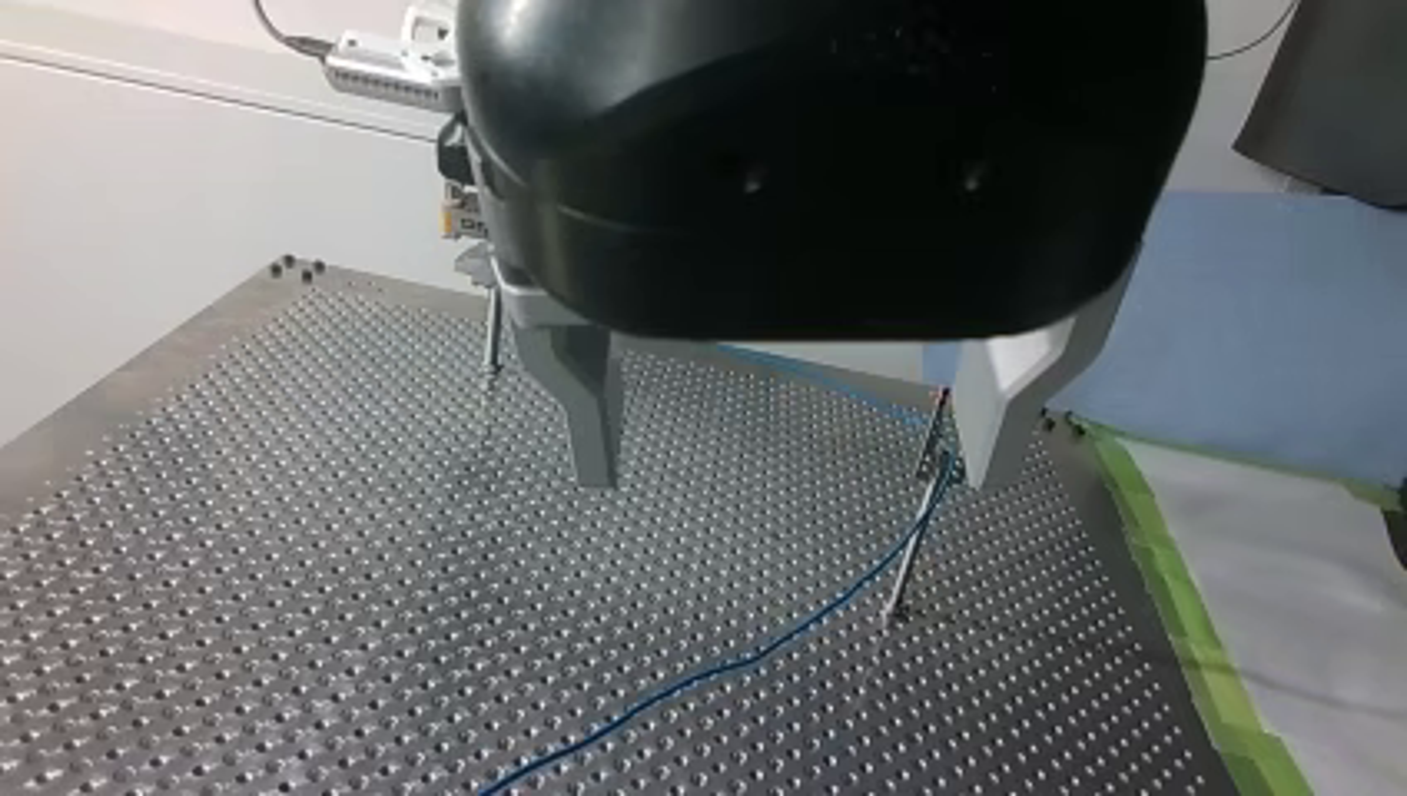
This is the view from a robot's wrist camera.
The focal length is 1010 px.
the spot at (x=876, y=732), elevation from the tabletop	0.0 cm
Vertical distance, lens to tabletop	39.4 cm
